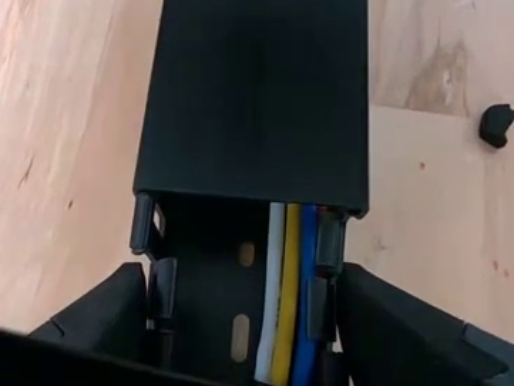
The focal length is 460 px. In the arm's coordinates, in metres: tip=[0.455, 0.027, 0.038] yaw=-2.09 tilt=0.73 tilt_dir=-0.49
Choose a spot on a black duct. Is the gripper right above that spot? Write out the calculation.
Black duct: pixel (251, 79)
Going straight down, the gripper lands at: (247, 290)
Offset right in the image ≈ 0.001 m
Offset up in the image ≈ 0.043 m
Image right, in the arm's axes = (cos(yaw), sin(yaw)) = (cos(-2.09), sin(-2.09)) = (-0.496, -0.868)
Image up, in the arm's axes = (-sin(yaw), cos(yaw)) = (0.868, -0.496)
Move = offset right · image right + offset up · image up = 0.001 · (-0.496, -0.868) + 0.043 · (0.868, -0.496) = (0.037, -0.022) m
New position = tip + move = (0.455, 0.027) + (0.037, -0.022) = (0.492, 0.005) m
Length of the move = √(0.037² + (-0.022)²) = 0.043 m
Lined up (within 0.02 m)? 0.043 ≥ 0.02, so no
